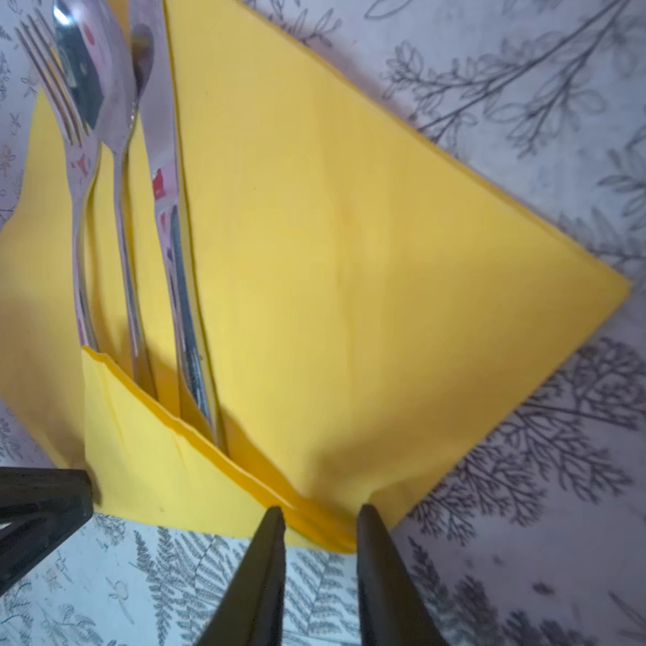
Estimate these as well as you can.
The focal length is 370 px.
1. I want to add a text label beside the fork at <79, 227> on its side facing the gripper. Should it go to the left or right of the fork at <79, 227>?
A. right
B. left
A. right
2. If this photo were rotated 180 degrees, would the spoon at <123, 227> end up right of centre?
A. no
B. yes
B. yes
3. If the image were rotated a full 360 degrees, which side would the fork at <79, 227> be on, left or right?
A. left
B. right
A. left
